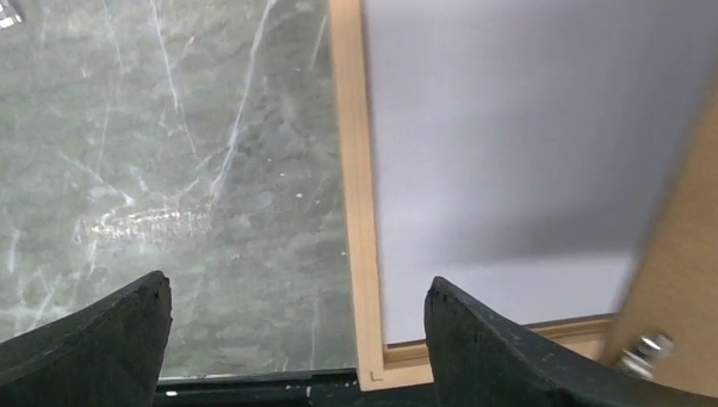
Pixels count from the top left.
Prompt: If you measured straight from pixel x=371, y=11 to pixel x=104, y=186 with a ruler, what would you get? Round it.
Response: 0.17m

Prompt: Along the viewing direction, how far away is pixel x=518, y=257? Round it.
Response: 0.32m

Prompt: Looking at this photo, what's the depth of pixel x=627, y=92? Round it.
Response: 0.30m

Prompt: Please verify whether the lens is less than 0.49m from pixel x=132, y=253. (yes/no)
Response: Yes

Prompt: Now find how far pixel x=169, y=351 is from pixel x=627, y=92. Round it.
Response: 0.31m

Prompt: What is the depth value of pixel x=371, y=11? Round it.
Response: 0.27m

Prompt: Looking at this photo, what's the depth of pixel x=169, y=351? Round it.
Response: 0.31m

